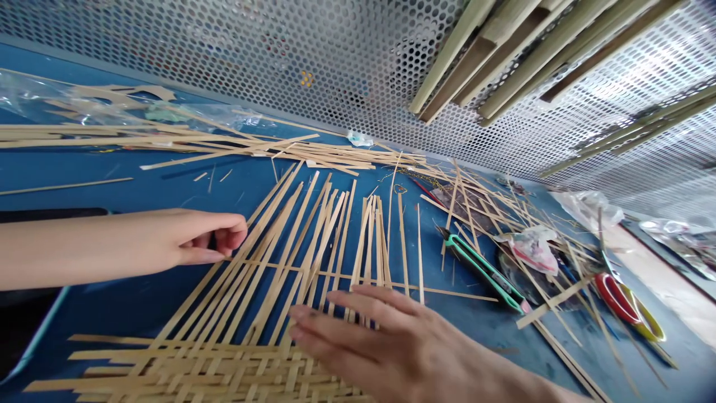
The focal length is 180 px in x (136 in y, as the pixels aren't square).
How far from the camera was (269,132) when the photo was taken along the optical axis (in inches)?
12.89

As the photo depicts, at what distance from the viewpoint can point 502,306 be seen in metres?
0.218

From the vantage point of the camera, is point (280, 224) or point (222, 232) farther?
point (280, 224)

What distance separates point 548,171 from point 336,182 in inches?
24.38

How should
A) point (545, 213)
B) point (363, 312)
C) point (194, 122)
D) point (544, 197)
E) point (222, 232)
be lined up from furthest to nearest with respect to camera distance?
point (544, 197) → point (545, 213) → point (194, 122) → point (222, 232) → point (363, 312)

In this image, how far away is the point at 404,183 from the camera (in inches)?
13.68

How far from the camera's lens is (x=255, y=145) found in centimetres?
27.3

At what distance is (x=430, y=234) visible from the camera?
27.5 centimetres

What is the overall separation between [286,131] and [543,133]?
1.832ft

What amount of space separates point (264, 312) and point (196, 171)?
0.233 m

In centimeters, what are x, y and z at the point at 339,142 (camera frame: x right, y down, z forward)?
(-4.5, -16.6, 37.5)

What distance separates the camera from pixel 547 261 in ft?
0.977

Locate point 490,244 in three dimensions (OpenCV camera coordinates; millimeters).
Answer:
(224, 101, 306)

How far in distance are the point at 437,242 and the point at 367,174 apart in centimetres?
19.2

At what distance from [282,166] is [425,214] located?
0.843 feet

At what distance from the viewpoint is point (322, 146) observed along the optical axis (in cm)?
33.8

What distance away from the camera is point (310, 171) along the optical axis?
28.6cm

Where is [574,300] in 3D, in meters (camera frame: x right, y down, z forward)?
(0.334, 0.206, 0.274)

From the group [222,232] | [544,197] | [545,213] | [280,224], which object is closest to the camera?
[222,232]

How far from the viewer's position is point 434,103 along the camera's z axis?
0.321m

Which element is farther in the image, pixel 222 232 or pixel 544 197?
pixel 544 197

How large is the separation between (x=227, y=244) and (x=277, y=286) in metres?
0.072
